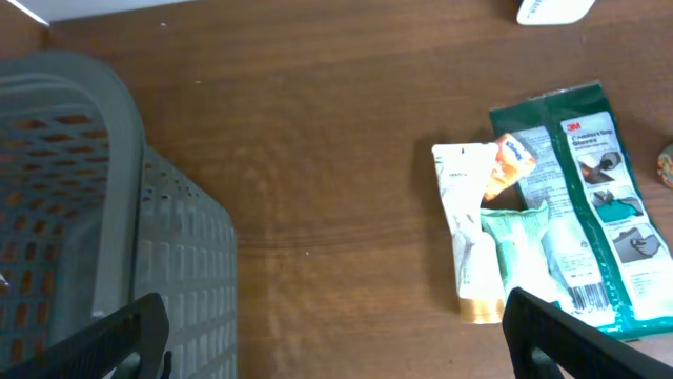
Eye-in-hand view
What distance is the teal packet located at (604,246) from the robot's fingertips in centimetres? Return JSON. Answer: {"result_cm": 42.6}
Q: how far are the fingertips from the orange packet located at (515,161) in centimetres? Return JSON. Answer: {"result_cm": 38.9}
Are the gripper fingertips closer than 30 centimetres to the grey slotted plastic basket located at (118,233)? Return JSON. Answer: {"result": true}
